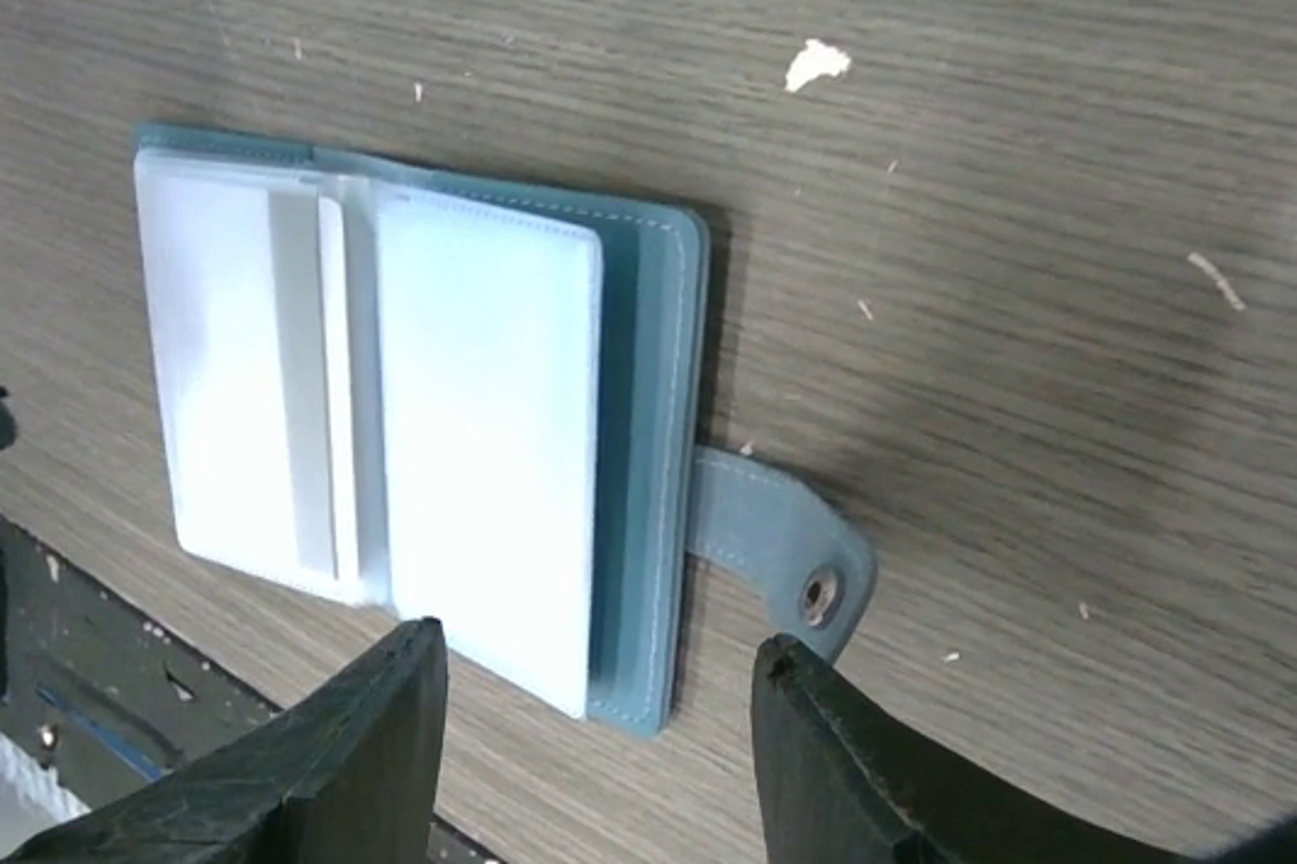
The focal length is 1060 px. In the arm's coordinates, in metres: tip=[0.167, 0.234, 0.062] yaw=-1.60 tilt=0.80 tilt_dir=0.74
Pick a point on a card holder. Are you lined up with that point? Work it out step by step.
Card holder: pixel (431, 329)
Where the gripper would land, going straight down: (761, 553)
Gap right in the picture ≈ -0.064 m
Gap up in the picture ≈ 0.036 m
Picture right, in the arm's axes = (cos(yaw), sin(yaw)) = (cos(-1.60), sin(-1.60)) = (-0.029, -1.000)
Picture up, in the arm's axes = (-sin(yaw), cos(yaw)) = (1.000, -0.029)
Move = gap right × picture right + gap up × picture up = -0.064 × (-0.029, -1.000) + 0.036 × (1.000, -0.029) = (0.038, 0.063) m
New position = tip + move = (0.167, 0.234) + (0.038, 0.063) = (0.205, 0.297) m
Length of the move = √(0.038² + 0.063²) = 0.074 m
Lined up (within 0.02 m)? 0.074 ≥ 0.02, so no
